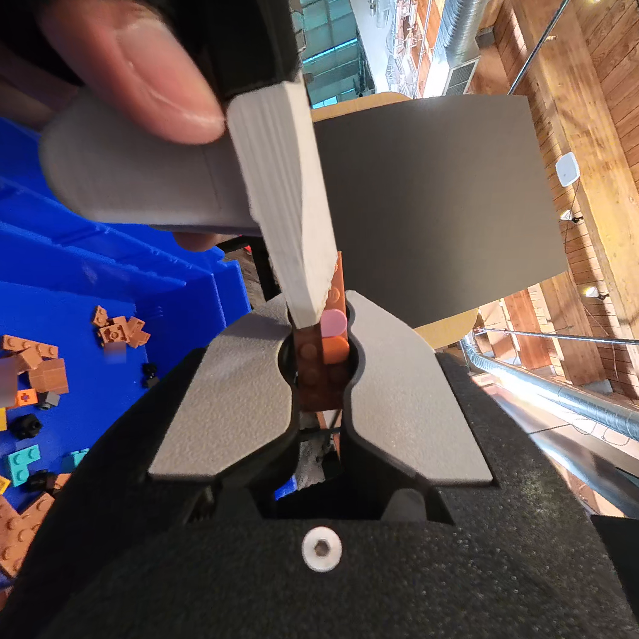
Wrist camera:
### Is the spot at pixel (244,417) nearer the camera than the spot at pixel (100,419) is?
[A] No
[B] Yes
[B] Yes

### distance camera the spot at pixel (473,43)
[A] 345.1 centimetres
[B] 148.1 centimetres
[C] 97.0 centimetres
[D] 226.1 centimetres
[A] 345.1 centimetres

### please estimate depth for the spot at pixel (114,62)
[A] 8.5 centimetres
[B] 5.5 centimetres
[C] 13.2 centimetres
[B] 5.5 centimetres

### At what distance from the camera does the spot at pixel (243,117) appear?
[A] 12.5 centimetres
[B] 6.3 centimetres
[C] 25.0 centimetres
[B] 6.3 centimetres

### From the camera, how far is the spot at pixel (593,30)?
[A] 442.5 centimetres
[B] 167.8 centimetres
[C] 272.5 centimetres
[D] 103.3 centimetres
[C] 272.5 centimetres

